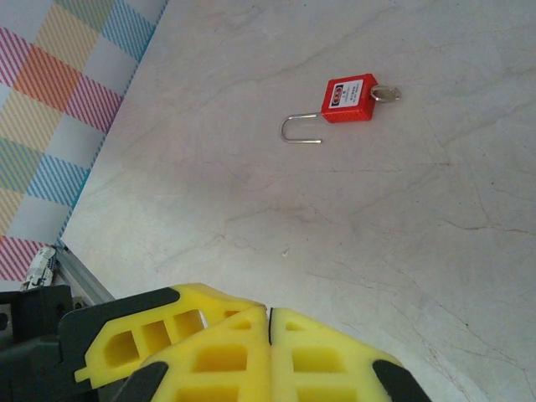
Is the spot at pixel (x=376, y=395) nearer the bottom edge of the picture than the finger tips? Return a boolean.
true

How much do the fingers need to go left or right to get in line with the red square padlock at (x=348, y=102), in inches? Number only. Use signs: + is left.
-3.0

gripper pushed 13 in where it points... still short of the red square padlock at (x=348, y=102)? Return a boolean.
false

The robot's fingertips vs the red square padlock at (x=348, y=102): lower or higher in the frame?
lower

